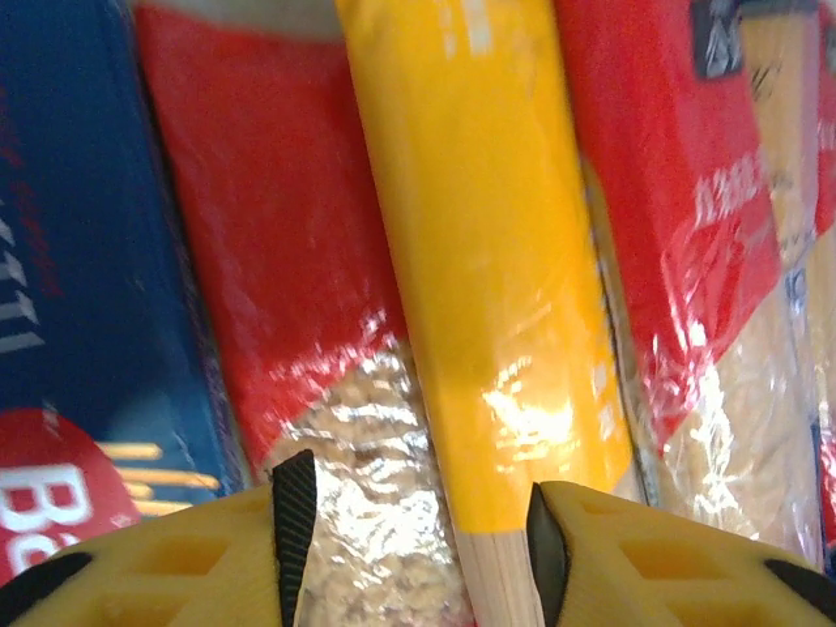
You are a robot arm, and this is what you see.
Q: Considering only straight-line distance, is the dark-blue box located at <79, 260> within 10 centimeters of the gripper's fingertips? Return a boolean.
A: True
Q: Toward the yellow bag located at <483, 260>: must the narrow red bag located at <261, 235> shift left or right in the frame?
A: Right
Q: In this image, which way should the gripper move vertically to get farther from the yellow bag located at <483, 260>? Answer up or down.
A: Down
